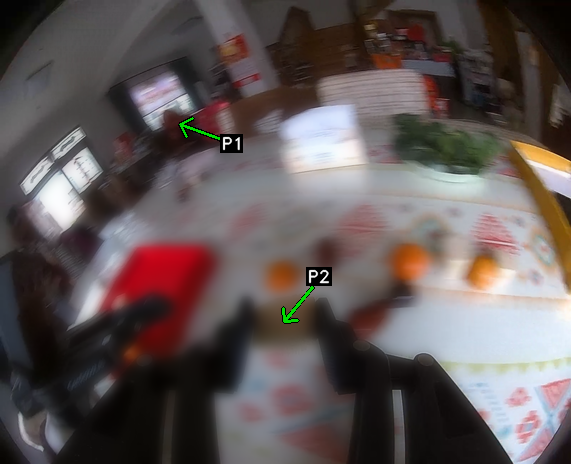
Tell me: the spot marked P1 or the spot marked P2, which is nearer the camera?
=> The closer one is the spot marked P2.
